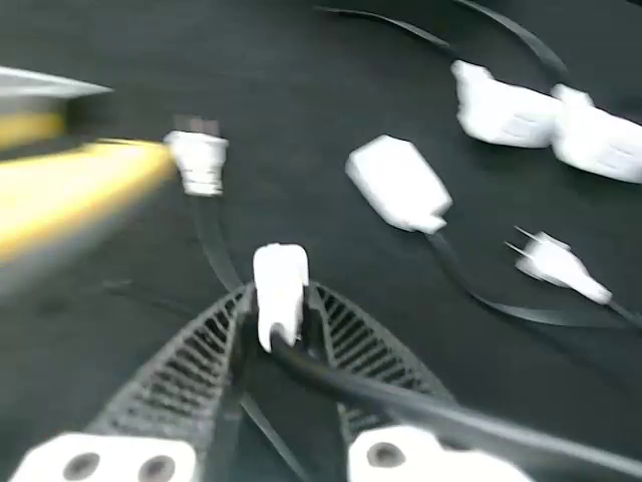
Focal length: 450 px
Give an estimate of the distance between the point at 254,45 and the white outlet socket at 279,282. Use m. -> The Euclidean distance from the point at 254,45 to the white outlet socket at 279,282 measures 0.254 m.
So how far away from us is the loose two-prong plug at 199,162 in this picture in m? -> The z-distance from the camera to the loose two-prong plug at 199,162 is 0.284 m.
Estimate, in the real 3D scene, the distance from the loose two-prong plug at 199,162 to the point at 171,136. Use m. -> The direct distance between the loose two-prong plug at 199,162 and the point at 171,136 works out to 0.032 m.
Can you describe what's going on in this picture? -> Several white plugs and sockets with dark cables are spread over a dark surface. Two ribbed gripper fingers reach in from the bottom, with a white connector on a black cable between their tips. A blurry yellow and grey object comes in from the left.
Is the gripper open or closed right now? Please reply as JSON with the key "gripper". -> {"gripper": "closed"}
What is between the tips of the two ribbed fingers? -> A white connector attached to a black cable is between the fingertips.
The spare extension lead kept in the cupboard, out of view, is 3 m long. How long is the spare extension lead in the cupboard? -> 3 m
